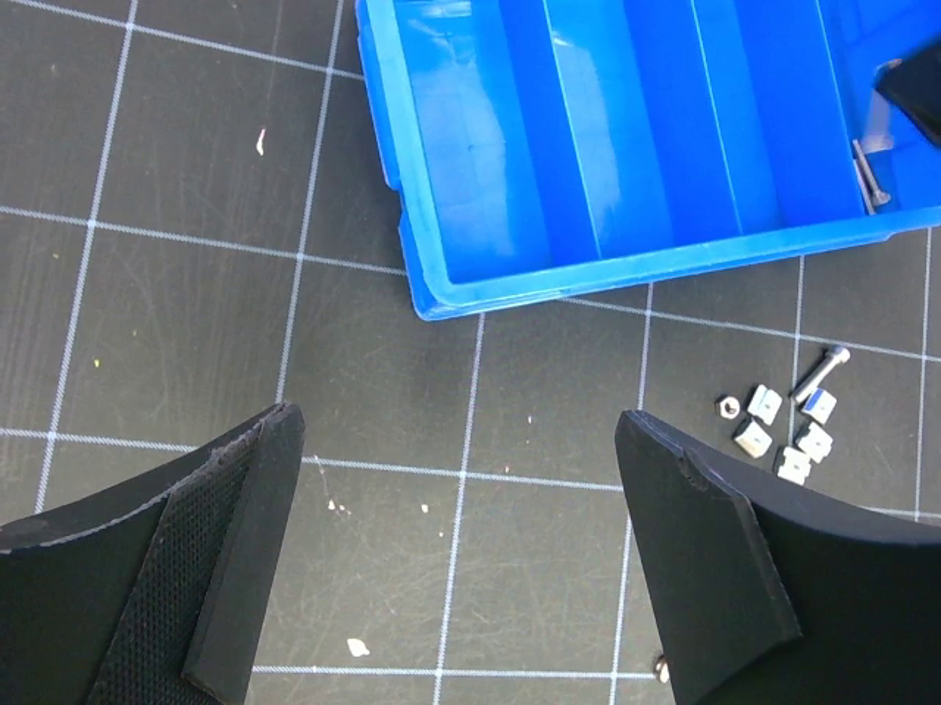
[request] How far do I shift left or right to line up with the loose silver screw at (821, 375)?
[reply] 23.2 cm to the right
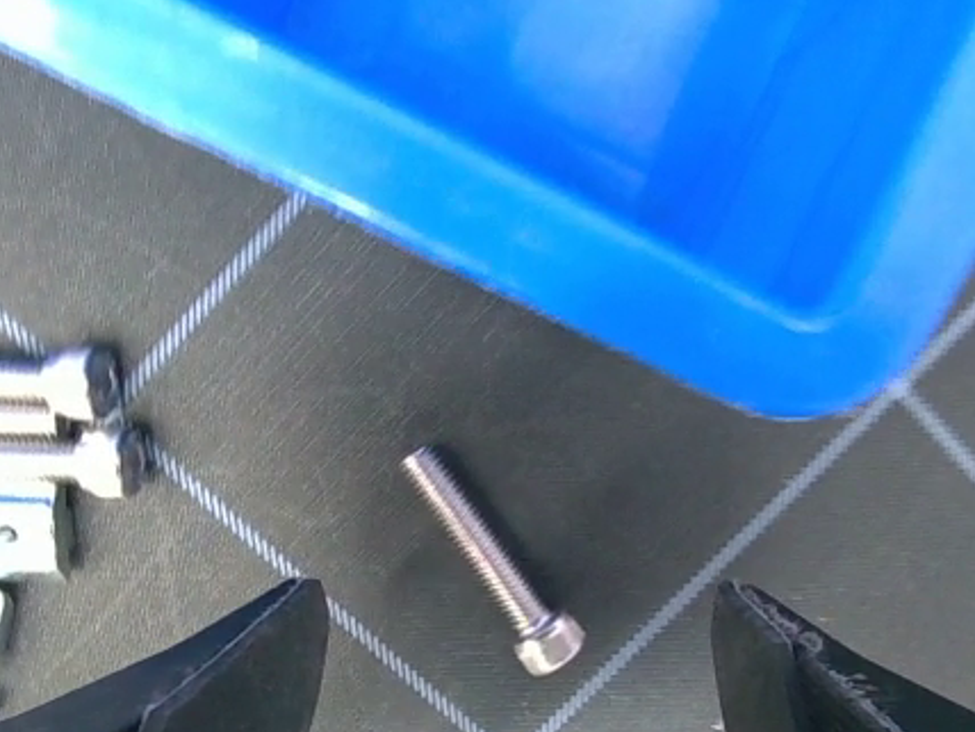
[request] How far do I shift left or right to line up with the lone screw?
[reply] 0.5 cm to the left
